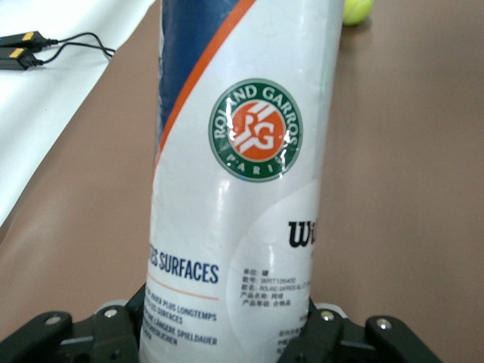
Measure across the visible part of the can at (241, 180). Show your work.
Actual span ≈ 5.9 cm
Endpoints: (154, 175), (320, 186)
Apparent span = √((320 - 154)² + (186 - 175)²) = 166 px
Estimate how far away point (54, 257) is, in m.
0.389
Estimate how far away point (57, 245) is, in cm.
39.9
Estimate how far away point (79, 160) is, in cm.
47.8
